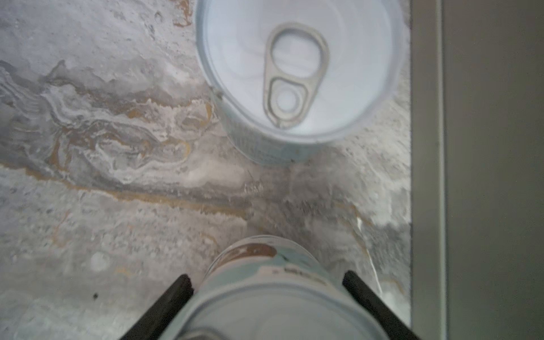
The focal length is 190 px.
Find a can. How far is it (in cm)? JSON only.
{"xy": [337, 66], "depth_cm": 6.7}
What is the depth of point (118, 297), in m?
0.109
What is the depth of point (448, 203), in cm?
10.9
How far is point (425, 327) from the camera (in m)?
0.115
